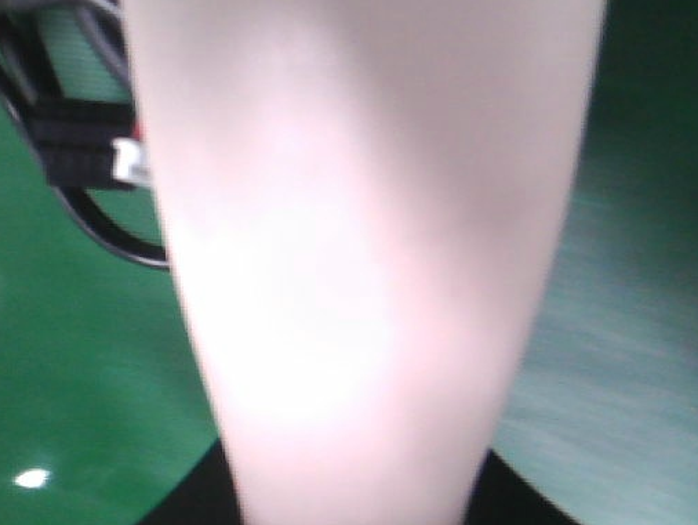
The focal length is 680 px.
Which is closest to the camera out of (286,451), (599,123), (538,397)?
(286,451)

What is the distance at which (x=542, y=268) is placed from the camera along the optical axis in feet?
0.26

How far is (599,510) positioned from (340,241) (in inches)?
6.09

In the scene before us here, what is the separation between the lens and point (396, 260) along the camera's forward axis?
0.222 feet

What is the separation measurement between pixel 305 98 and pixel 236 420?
38mm

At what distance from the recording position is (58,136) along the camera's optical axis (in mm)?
156

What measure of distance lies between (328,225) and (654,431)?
5.50 inches

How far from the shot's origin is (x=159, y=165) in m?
0.07

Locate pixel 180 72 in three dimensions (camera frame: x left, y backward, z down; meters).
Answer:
(0.016, -0.065, -0.018)

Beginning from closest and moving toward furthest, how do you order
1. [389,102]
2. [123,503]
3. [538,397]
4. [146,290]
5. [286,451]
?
[389,102] → [286,451] → [538,397] → [146,290] → [123,503]

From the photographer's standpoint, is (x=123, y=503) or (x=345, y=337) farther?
(x=123, y=503)

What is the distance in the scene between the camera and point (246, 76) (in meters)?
0.06

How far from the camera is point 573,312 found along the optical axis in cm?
16.6

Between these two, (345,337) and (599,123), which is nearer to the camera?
(345,337)

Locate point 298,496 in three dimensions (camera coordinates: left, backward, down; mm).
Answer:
(6, -82, 28)

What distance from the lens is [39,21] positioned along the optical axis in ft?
0.57

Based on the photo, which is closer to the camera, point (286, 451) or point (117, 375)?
point (286, 451)

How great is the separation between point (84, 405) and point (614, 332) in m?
0.16

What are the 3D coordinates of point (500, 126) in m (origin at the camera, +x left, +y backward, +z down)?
(-0.014, -0.066, -0.013)

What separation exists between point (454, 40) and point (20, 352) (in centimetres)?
20.5

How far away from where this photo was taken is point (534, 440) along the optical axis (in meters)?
0.18

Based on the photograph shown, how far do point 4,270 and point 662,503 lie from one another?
0.652 feet

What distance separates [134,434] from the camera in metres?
0.22
